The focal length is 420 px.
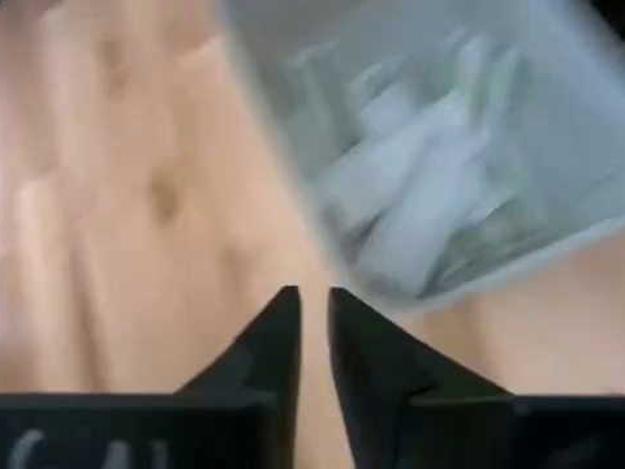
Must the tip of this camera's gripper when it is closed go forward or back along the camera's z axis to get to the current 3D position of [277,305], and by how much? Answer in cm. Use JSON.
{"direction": "back", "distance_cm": 1.8}

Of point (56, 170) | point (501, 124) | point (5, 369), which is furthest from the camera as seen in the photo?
point (56, 170)

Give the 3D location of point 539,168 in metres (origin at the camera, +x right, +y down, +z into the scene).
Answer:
(0.115, -0.033, 0.223)

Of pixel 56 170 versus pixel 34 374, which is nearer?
pixel 34 374

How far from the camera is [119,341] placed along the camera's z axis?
0.802ft

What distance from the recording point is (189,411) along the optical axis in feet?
0.110

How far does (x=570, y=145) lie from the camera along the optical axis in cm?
21.6

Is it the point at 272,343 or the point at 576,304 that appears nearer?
the point at 272,343

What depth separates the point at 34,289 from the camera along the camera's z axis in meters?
0.263

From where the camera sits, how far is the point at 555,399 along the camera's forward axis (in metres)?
0.038

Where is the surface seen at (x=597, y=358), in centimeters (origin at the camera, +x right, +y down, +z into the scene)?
(13.1, 5.8, 20.3)

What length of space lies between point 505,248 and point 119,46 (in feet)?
0.964

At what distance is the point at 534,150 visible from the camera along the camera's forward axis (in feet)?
0.740

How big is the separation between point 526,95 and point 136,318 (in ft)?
0.824

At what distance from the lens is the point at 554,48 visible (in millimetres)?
233

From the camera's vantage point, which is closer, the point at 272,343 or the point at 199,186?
the point at 272,343

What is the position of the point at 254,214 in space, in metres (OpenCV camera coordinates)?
(-0.035, -0.012, 0.250)

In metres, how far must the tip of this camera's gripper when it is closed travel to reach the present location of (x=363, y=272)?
0.118

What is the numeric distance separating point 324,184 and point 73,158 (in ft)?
0.597

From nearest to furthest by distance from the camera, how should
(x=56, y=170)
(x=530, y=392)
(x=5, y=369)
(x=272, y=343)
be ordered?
(x=272, y=343) → (x=530, y=392) → (x=5, y=369) → (x=56, y=170)

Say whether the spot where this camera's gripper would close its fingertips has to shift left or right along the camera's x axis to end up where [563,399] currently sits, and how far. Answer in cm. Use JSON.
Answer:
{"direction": "right", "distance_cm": 2.0}

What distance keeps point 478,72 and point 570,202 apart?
8.4 cm

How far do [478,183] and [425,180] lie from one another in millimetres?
26

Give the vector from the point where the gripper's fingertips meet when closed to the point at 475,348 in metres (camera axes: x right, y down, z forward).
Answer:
(0.078, 0.036, 0.102)

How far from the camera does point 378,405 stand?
0.229ft

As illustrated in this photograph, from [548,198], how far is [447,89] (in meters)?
0.079

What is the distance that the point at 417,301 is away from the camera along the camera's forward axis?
0.721 feet
